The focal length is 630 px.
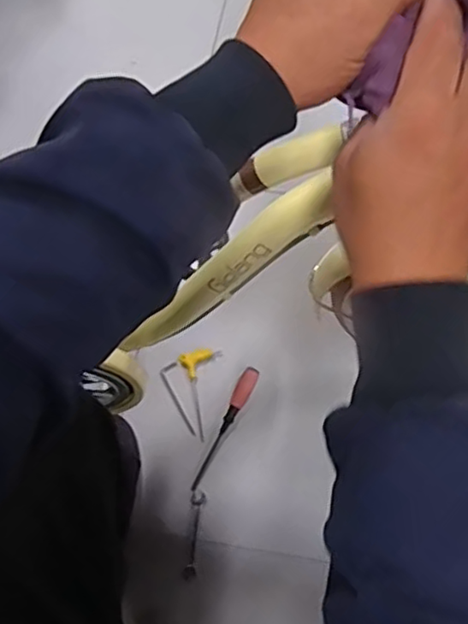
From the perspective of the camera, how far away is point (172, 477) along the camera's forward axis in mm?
962

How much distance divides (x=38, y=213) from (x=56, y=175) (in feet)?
0.06

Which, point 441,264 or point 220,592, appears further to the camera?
point 220,592

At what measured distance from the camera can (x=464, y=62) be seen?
11.92 inches

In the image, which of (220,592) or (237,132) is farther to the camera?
(220,592)

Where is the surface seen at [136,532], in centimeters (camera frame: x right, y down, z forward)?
(-14.3, 32.5, 94.7)

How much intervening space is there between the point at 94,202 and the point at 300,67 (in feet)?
0.43

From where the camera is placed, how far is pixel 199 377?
1014 millimetres

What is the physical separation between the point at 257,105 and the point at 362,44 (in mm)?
63

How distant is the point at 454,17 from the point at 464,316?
0.15m

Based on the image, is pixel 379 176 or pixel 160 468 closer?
pixel 379 176

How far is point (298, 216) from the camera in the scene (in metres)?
0.54

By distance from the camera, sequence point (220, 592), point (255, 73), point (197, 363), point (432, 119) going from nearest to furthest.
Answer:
point (432, 119), point (255, 73), point (220, 592), point (197, 363)

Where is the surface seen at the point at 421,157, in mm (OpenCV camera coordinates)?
(90, -74, 295)

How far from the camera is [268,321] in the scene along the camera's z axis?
100.4 cm

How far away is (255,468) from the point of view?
944 mm

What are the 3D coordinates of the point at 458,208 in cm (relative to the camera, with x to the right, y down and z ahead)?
(10.9, -5.1, 30.0)

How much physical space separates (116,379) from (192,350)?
27.5 cm

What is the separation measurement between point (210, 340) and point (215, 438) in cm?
15.8

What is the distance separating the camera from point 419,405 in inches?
11.50

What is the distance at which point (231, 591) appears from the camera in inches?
34.84

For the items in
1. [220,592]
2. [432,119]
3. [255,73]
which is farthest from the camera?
[220,592]

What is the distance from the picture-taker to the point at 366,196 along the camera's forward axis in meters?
0.31
